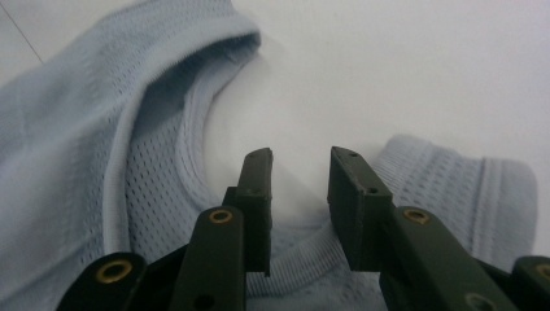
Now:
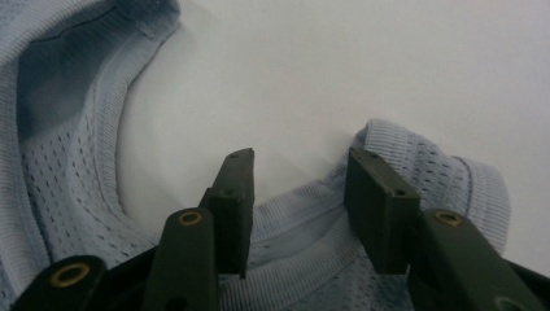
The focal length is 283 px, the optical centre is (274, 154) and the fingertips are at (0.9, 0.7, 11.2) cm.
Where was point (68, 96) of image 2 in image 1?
[170, 102]
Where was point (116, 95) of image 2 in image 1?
[205, 102]
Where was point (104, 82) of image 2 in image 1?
[198, 91]
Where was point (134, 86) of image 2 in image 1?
[218, 97]
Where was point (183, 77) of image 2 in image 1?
[259, 94]
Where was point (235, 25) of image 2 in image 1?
[303, 54]
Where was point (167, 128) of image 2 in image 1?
[244, 134]
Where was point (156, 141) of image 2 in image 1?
[234, 143]
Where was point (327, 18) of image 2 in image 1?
[382, 49]
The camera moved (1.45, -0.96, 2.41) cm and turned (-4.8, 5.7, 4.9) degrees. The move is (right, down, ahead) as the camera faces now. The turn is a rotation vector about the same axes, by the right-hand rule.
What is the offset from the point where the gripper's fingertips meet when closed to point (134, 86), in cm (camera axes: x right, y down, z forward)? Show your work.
Match in image 1: (218, 97)
Lens distortion: small
With the camera's turn undone = (218, 97) rotated by (4.8, -5.7, -4.9) degrees = (181, 77)
Parallax in x = 181 − 134 = 47 px
Pixels from centre = 181 − 274 = -93 px
Depth = (focal length × move right − pixels from centre × move ahead) ÷ parallax = (283 × 1.45 − (-93) × 2.41) ÷ 47 = (410.35 − (-224.13)) ÷ 47 = 634.48 ÷ 47 = 13.5 cm
Right of the camera = (x − centre x) × depth ÷ focal length = (134 − 274) × 13.5 ÷ 283 = -6.7 cm
Down from the camera = (y − centre y) × depth ÷ focal length = (86 − 154) × 13.5 ÷ 283 = -3.2 cm
From the fingertips = (right, down, depth) − fingertips = (-6.7, -3.2, 13.5) − (0.9, 0.7, 11.2) = (-7.6, -3.9, 2.3) cm
Between the fingers? no
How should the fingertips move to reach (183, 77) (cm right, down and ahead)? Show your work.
Match in image 1: (259, 94)
Lens distortion: small
With the camera's turn undone = (259, 94) rotated by (4.8, -5.7, -4.9) degrees = (224, 71)
Parallax in x = 224 − 183 = 41 px
Pixels from centre = 224 − 274 = -50 px
Depth = (focal length × move right − pixels from centre × move ahead) ÷ parallax = (283 × 1.45 − (-50) × 2.41) ÷ 41 = (410.35 − (-120.5)) ÷ 41 = 530.85 ÷ 41 = 12.9 cm
Right of the camera = (x − centre x) × depth ÷ focal length = (183 − 274) × 12.9 ÷ 283 = -4.1 cm
Down from the camera = (y − centre y) × depth ÷ focal length = (77 − 154) × 12.9 ÷ 283 = -3.5 cm
From the fingertips = (right, down, depth) − fingertips = (-4.1, -3.5, 12.9) − (0.9, 0.7, 11.2) = (-5.0, -4.2, 1.7) cm
Between the fingers? no
